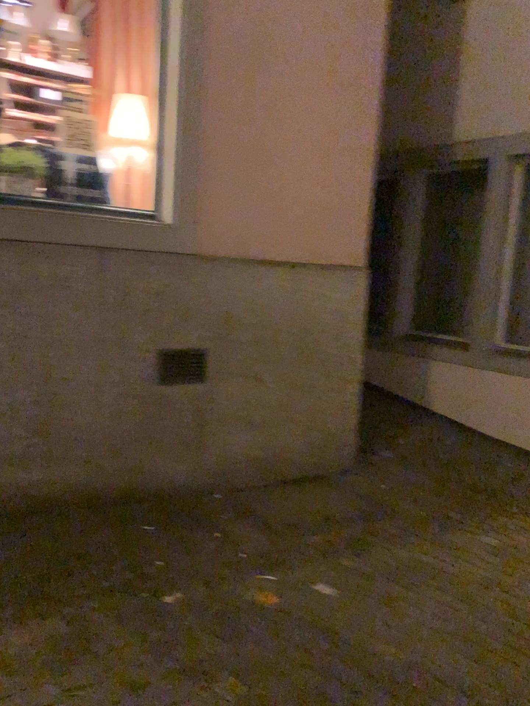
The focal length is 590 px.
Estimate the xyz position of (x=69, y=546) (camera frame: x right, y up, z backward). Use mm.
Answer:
(-874, -901, -2635)

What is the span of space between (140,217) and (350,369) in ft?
5.49

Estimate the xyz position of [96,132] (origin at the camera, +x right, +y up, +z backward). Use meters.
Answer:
(-0.89, 1.14, -3.13)

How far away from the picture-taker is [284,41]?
334cm

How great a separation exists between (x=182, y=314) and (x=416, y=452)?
2.30m

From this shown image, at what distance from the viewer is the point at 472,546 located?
10.4ft

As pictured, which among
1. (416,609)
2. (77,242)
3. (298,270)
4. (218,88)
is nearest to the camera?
(416,609)

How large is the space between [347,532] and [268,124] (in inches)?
91.7

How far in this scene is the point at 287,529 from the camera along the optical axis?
3.14 meters

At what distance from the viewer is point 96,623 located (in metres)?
2.11

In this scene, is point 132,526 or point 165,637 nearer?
point 165,637

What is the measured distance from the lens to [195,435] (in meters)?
3.36

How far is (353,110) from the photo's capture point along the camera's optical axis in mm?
3656

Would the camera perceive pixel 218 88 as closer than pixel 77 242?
No

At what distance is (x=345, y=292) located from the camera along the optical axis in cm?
379

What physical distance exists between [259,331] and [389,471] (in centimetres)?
146

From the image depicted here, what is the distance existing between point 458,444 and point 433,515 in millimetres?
1431

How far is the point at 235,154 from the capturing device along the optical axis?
3295 millimetres

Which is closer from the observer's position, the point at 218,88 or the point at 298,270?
the point at 218,88

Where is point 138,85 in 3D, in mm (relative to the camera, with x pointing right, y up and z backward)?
(-715, 1477, -3338)

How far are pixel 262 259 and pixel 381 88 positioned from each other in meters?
1.38

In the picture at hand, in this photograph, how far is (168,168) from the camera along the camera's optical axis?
3285mm

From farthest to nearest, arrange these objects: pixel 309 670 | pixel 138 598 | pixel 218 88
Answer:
pixel 218 88 > pixel 138 598 > pixel 309 670
